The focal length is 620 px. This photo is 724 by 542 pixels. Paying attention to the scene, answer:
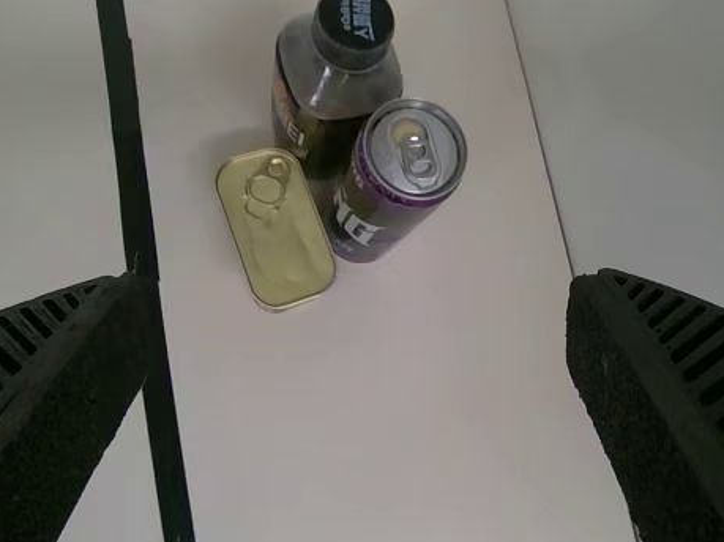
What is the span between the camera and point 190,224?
430mm

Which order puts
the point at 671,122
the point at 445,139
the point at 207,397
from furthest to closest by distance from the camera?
the point at 207,397 → the point at 671,122 → the point at 445,139

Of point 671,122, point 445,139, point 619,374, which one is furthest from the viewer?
point 671,122

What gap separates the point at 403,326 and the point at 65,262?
0.228m

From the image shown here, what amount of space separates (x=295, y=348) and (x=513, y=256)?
0.179 metres

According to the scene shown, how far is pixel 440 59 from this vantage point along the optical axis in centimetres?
49.1

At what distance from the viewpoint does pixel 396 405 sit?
1.422 feet

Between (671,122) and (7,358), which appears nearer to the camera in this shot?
(7,358)

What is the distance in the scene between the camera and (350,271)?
44.5cm

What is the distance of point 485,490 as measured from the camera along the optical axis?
434 mm

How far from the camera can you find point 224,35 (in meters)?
0.459

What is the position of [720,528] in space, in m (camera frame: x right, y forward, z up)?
(0.036, 0.061, -0.026)

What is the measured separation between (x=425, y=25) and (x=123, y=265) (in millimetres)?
295

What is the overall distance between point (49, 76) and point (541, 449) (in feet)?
1.423

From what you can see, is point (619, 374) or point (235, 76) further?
point (235, 76)

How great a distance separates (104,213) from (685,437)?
41.1 cm

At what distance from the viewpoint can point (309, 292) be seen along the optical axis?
39.1 centimetres

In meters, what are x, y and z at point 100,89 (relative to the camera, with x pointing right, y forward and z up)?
(-0.181, 0.435, 0.127)

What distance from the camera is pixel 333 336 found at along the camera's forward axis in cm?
43.4

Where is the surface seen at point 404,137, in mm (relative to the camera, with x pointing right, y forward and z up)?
(22, 312, 68)

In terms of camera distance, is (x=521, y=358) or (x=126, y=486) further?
(x=521, y=358)

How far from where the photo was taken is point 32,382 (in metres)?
0.085

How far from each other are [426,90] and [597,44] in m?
0.132
